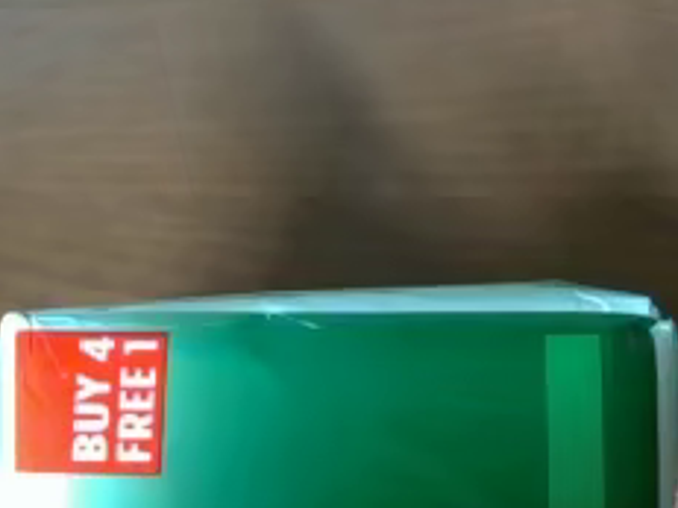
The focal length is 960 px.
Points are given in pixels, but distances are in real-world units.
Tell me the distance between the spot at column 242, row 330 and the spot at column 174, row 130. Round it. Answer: My estimate is 27 cm.
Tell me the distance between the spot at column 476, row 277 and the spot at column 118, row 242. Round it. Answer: My estimate is 14 cm.
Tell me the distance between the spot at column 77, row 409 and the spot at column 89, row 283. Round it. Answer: My estimate is 26 cm.
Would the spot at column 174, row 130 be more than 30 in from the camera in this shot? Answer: No.
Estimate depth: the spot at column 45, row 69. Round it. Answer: 39 cm, roughly.
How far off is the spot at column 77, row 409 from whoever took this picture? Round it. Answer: That's 7 cm.
